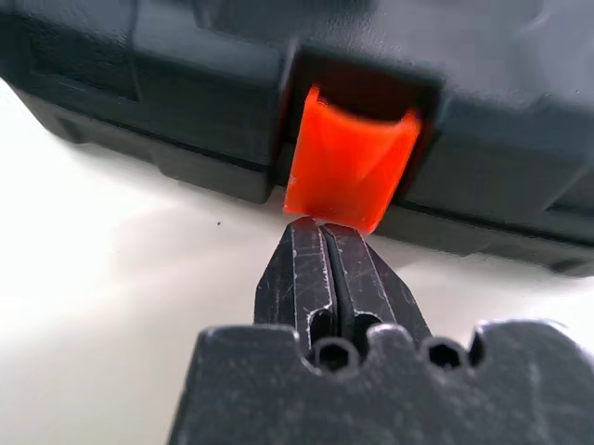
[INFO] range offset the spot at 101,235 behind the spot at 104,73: 2.6 cm
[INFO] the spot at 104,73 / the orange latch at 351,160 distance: 6.7 cm
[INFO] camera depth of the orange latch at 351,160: 8.3 cm
